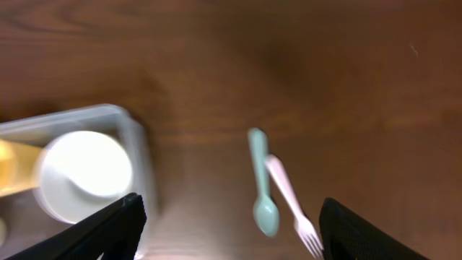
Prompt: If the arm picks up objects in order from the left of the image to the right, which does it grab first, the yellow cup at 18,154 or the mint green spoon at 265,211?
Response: The yellow cup

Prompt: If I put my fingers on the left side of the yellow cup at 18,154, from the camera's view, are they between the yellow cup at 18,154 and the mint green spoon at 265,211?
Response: No

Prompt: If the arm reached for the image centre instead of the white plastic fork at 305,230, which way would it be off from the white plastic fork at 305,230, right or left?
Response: Left

